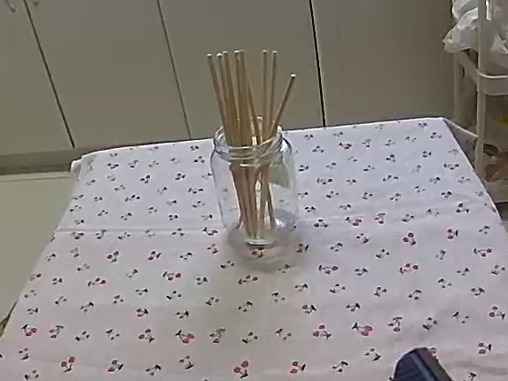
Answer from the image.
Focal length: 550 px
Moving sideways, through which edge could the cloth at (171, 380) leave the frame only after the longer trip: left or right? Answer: right
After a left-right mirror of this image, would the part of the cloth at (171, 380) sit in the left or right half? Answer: right
